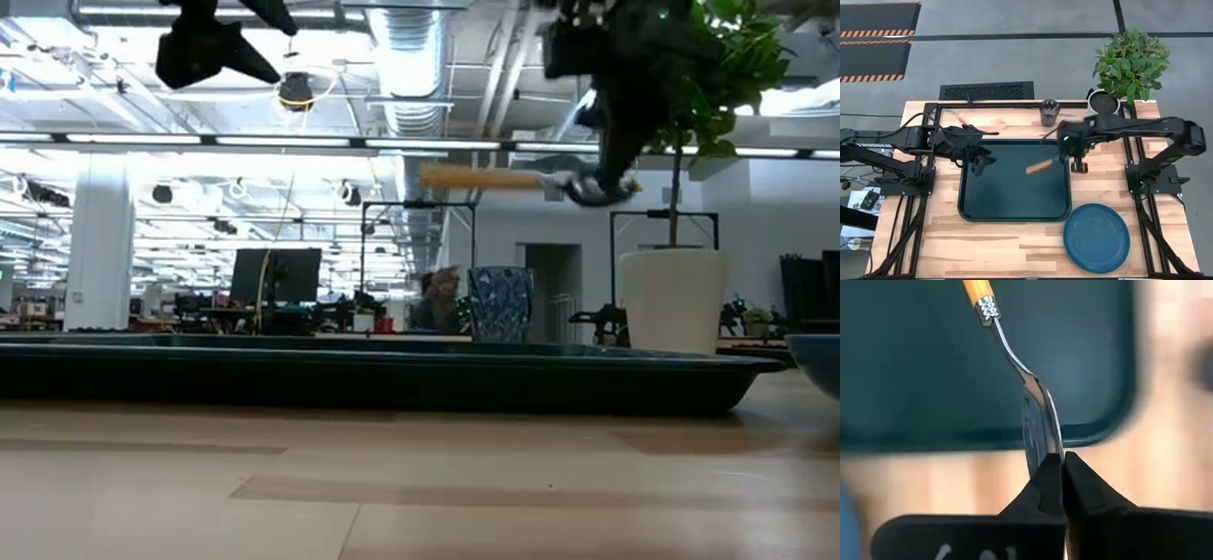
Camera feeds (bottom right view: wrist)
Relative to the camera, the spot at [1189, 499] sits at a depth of 286 mm.
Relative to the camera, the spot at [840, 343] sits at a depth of 247 mm.
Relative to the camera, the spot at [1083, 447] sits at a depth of 273 mm.
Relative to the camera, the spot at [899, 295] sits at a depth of 248 mm.
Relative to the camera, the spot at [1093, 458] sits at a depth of 275 mm.
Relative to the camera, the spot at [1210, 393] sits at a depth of 279 mm.
